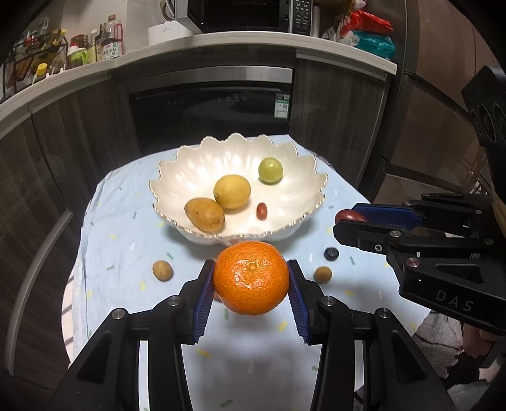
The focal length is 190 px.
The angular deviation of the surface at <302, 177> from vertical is 34°.
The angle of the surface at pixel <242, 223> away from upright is 88°.
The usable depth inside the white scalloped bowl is 0.061 m.
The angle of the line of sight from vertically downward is 48°.
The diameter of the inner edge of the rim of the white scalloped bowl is 0.270 m.
